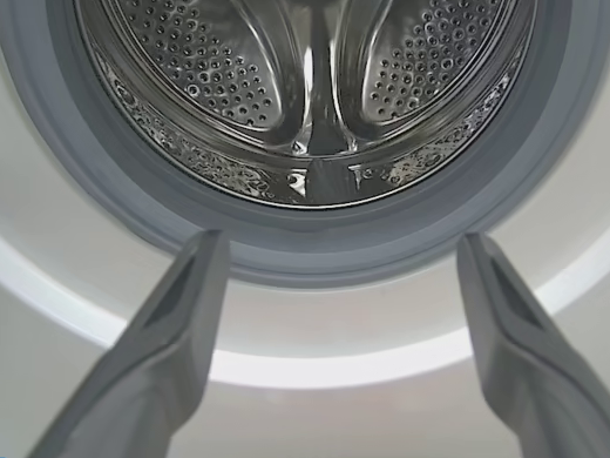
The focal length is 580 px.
Q1. delta depth the spot at (580,173) vs the spot at (562,413)? Round it. Don't use digits.
A1. Eleven inches.

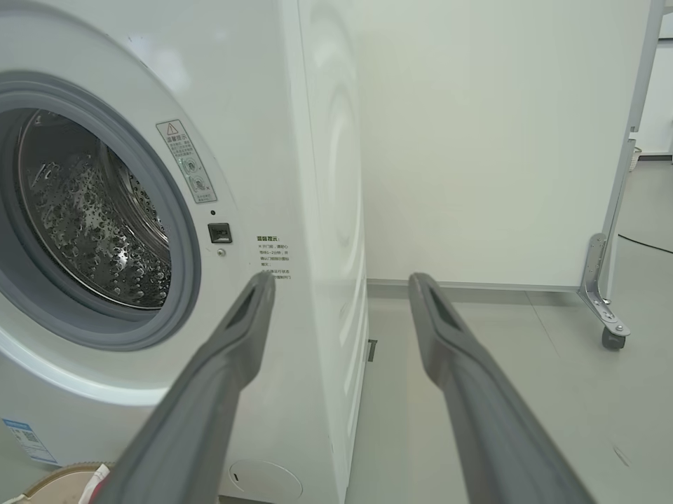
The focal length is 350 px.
Q2. delta depth the spot at (142,287) vs the spot at (118,39)? Round it. Don't use digits.
A2. Twelve inches.

